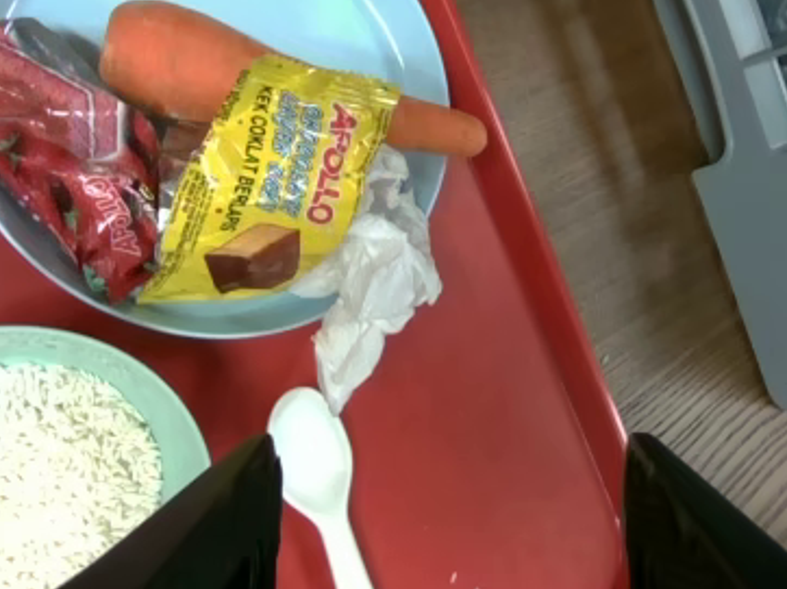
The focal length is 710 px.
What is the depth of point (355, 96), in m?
0.218
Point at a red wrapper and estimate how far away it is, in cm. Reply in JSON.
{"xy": [61, 140], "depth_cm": 22.1}
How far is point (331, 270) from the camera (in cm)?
25.8
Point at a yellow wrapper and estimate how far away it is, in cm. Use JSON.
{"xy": [270, 188], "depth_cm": 21.2}
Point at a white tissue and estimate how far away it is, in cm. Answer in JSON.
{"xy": [381, 270], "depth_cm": 24.7}
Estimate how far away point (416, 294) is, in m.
0.266
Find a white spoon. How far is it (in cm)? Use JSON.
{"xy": [309, 437], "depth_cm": 27.7}
